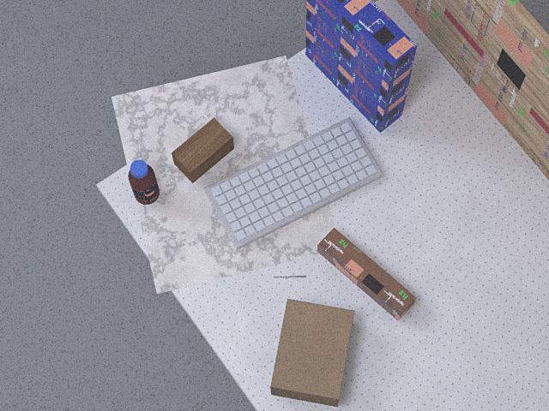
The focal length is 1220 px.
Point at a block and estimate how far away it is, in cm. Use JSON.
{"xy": [202, 150], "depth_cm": 219.0}
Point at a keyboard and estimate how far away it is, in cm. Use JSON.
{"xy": [292, 182], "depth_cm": 220.9}
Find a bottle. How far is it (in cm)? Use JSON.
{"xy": [143, 182], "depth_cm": 212.5}
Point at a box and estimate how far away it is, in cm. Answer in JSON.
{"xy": [366, 274], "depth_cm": 212.6}
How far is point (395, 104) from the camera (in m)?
2.180
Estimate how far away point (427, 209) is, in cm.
220.7
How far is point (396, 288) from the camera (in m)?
2.117
